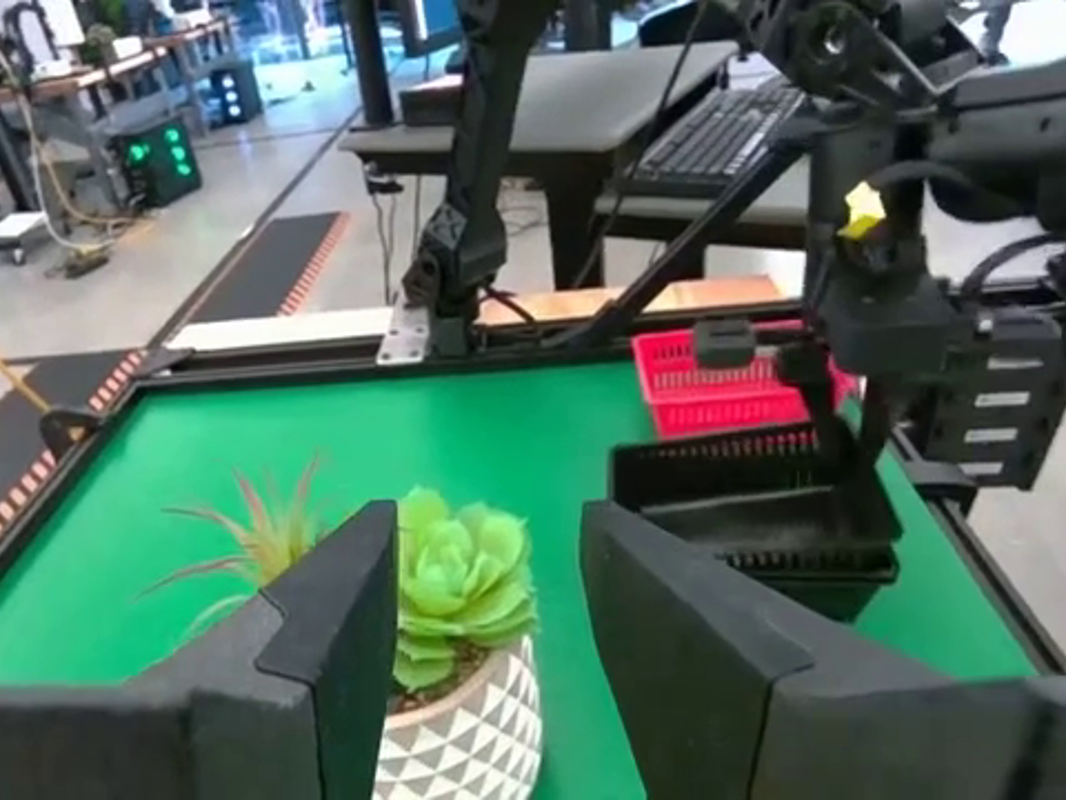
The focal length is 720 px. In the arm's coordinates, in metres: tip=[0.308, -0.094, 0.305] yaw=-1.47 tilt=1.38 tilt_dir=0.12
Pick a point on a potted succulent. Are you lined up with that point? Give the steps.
Potted succulent: at (458, 752)
Spot straight below the gripper: below the picture
Error right in the picture ≈ -0.023 m
Error up in the picture ≈ 0.107 m
Picture right, in the arm's axes = (cos(yaw), sin(yaw)) = (cos(-1.47), sin(-1.47)) = (0.101, -0.995)
Picture up, in the arm's axes = (-sin(yaw), cos(yaw)) = (0.995, 0.101)
Move = error right * picture right + error up * picture up = -0.023 * (0.101, -0.995) + 0.107 * (0.995, 0.101) = (0.104, 0.034) m
Target = tip + move = (0.308, -0.094) + (0.104, 0.034) = (0.412, -0.060) m
Distance to move = sqrt(0.104^2 + 0.034^2) = 0.109 m
Lined up (within 0.02 m)? 0.109 >= 0.02, so no
